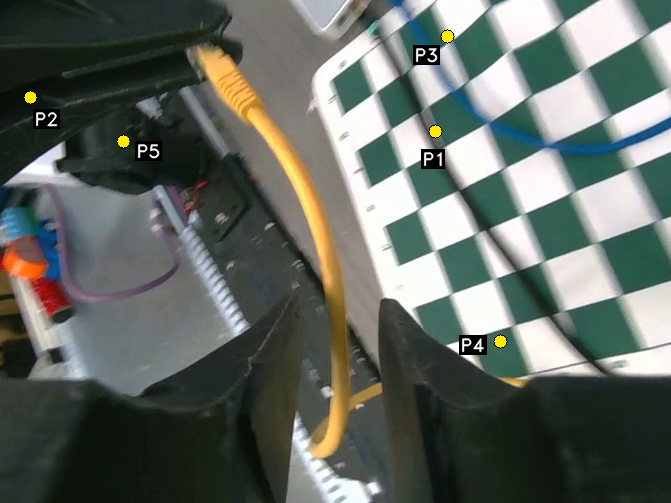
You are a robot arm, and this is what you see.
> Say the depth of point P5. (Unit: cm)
42.4 centimetres.
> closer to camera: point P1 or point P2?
Point P2.
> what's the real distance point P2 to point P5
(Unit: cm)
26.9 centimetres.
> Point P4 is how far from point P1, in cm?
17.2 centimetres.
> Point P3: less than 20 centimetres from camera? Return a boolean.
False
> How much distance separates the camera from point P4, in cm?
33.9 centimetres.
